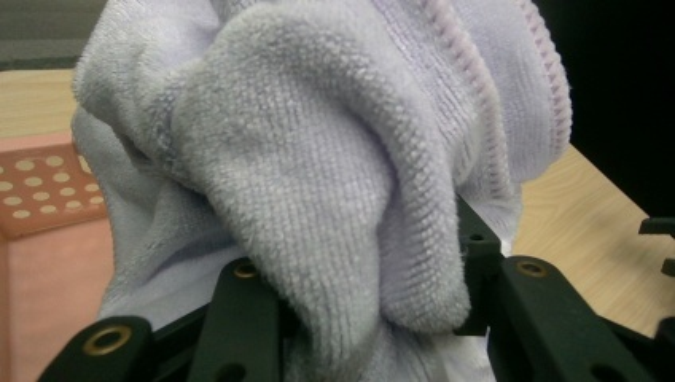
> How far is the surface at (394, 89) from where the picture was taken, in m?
Roughly 0.061 m.
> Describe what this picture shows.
A black gripper holds a bunched-up, pale lavender-grey cloth above a light wood-grain surface, with a pink basket with round holes at the left.
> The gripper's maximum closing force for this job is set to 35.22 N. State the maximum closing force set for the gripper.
The maximum closing force is set to 35.22 N.
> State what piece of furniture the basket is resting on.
The basket is on a light wooden table.
